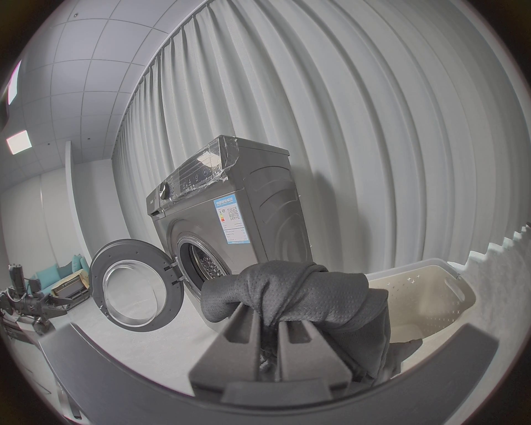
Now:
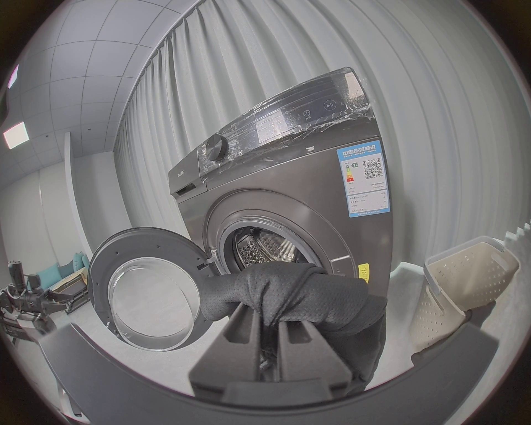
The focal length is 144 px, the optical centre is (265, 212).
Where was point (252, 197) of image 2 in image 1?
[186, 224]
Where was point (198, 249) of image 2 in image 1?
[165, 255]
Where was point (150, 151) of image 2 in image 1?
[143, 164]
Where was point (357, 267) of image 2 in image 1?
hidden
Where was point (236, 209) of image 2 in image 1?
[181, 230]
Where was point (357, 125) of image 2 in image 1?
[221, 185]
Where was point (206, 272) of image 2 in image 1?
[170, 273]
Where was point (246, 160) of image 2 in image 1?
[179, 201]
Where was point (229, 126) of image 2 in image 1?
[170, 177]
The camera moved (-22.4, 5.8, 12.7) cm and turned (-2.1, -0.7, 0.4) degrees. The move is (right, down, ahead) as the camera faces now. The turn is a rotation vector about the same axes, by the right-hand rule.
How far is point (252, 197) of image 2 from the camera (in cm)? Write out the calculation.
Match in image 1: (186, 224)
Lens distortion: too large to triangulate
Estimated depth ≈ 30.8 cm
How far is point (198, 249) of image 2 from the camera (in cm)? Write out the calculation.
Match in image 1: (165, 255)
Lens distortion: too large to triangulate
Estimated depth ≈ 43.6 cm
